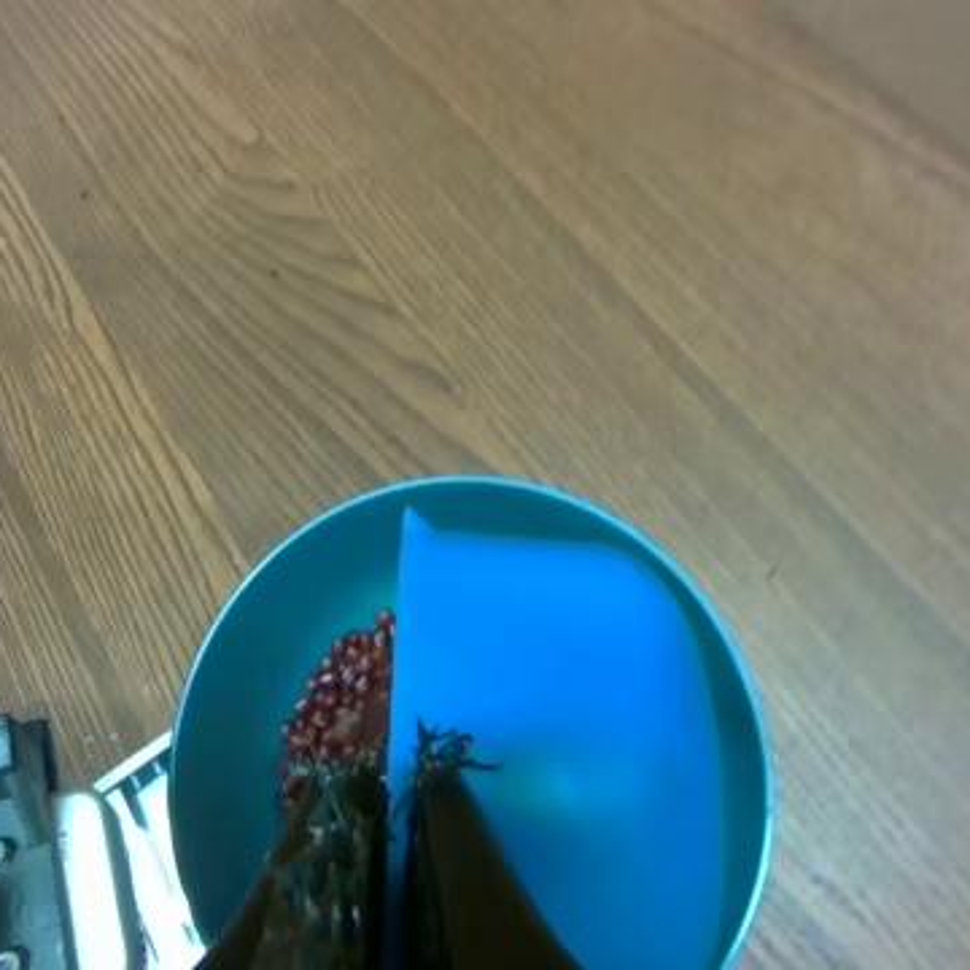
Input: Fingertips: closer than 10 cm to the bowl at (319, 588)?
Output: No.
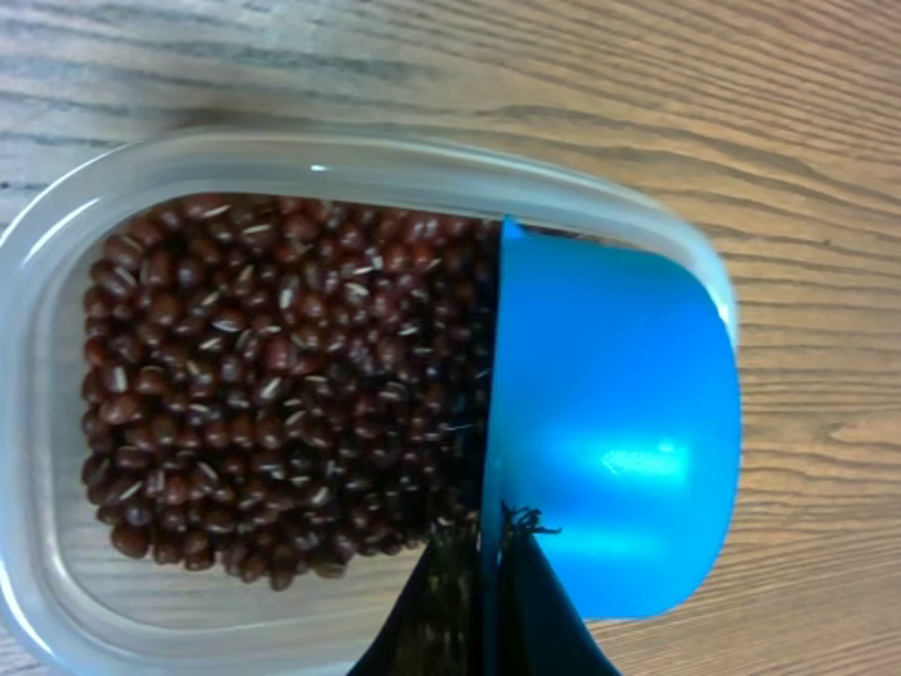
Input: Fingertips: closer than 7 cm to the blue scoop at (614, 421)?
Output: Yes.
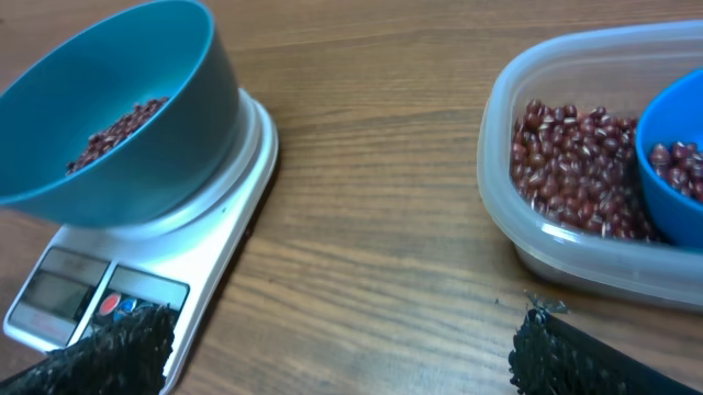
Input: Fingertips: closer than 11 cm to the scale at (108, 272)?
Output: No.
